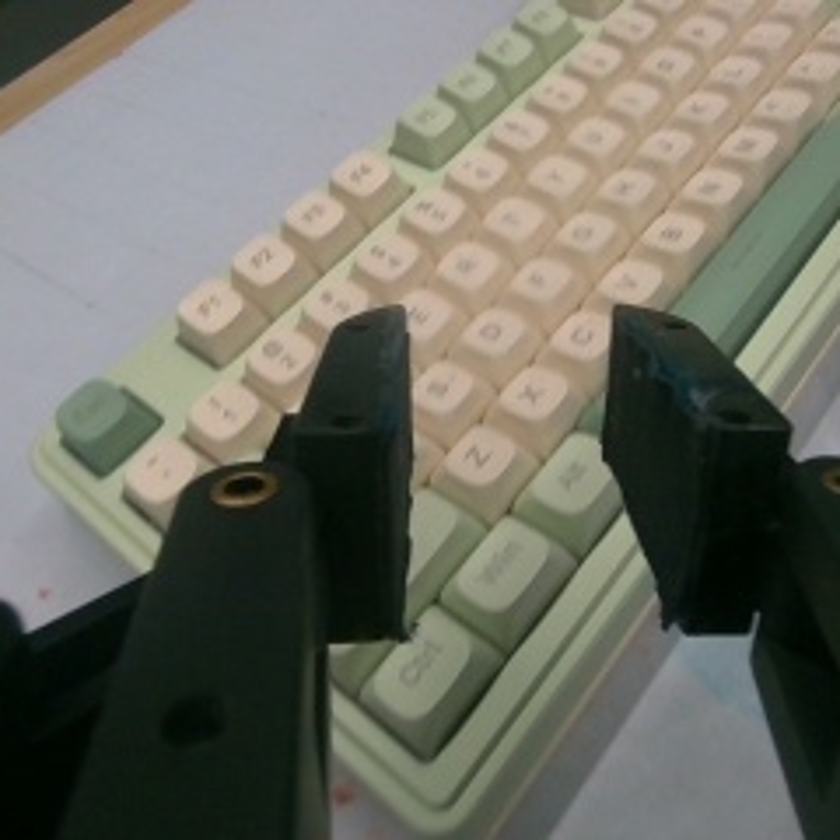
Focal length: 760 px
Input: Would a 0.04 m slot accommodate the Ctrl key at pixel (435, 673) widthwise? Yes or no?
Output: yes
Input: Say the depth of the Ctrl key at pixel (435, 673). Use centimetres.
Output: I'd say 13 cm.
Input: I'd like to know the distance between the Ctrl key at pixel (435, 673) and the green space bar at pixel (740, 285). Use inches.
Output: Looks like 4 in.
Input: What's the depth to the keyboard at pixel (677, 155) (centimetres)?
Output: Depth: 20 cm.
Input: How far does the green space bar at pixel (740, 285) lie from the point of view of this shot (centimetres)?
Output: It's roughly 17 cm from the lens.
